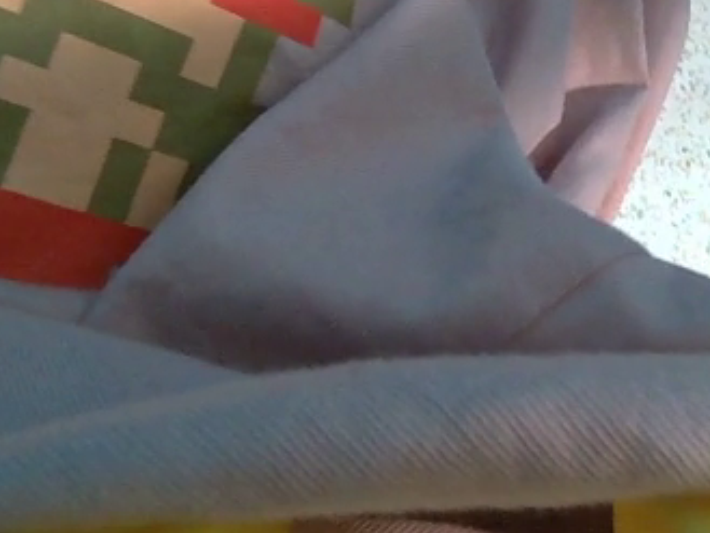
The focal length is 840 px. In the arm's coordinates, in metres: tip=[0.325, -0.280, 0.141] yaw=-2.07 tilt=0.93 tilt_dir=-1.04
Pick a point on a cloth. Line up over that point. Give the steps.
Cloth: pixel (216, 39)
Where the gripper would land: (423, 479)
Gap right in the picture ≈ -0.013 m
Gap up in the picture ≈ 0.072 m
Picture right, in the arm's axes = (cos(yaw), sin(yaw)) = (cos(-2.07), sin(-2.07)) = (-0.479, -0.878)
Picture up, in the arm's axes = (-sin(yaw), cos(yaw)) = (0.878, -0.479)
Move = gap right × picture right + gap up × picture up = -0.013 × (-0.479, -0.878) + 0.072 × (0.878, -0.479) = (0.069, -0.023) m
Goal = tip + move = (0.325, -0.280) + (0.069, -0.023) = (0.394, -0.303) m
Length of the move = √(0.069² + (-0.023)²) = 0.073 m
Already lined up (within 0.02 m)? 0.073 ≥ 0.02, so no
